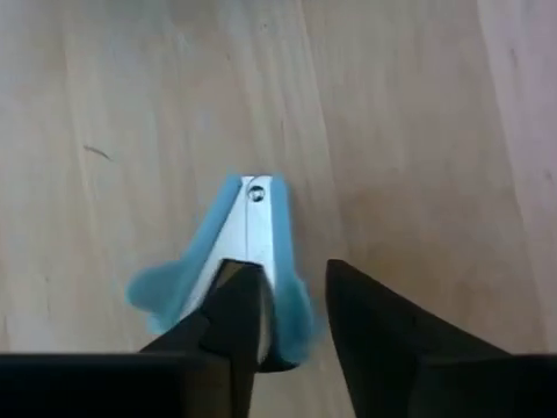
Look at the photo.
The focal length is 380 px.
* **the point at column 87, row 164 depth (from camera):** 141 mm
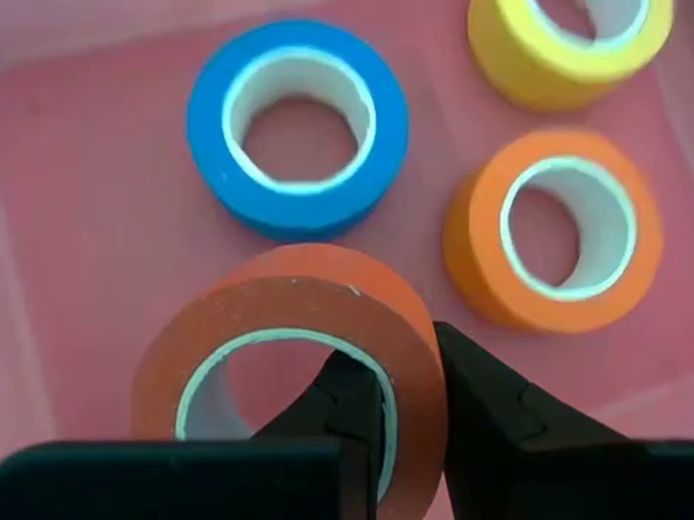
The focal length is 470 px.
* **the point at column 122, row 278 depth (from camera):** 145 mm
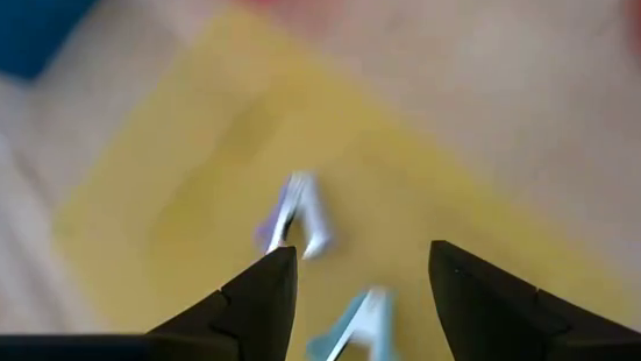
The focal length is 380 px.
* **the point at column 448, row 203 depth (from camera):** 213 mm
